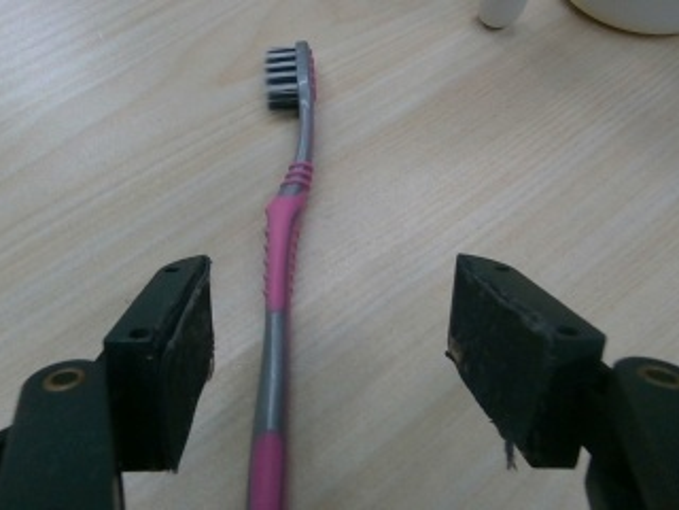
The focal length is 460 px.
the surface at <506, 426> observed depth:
8.3 cm
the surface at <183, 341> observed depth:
7.6 cm
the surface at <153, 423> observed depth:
6.7 cm
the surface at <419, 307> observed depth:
13.9 cm
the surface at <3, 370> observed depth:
12.1 cm
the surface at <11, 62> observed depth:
16.9 cm
